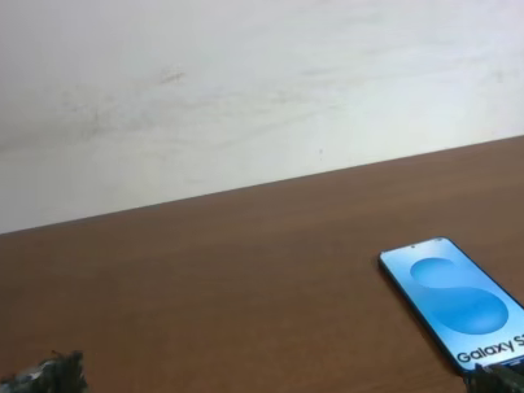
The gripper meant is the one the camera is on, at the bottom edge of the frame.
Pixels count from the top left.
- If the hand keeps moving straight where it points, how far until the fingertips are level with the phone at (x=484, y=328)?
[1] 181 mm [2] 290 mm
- [1] 181 mm
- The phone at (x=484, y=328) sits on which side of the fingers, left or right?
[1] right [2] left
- [1] right
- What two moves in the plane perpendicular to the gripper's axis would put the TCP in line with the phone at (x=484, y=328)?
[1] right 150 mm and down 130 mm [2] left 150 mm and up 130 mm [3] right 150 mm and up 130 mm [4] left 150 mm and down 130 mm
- [1] right 150 mm and down 130 mm
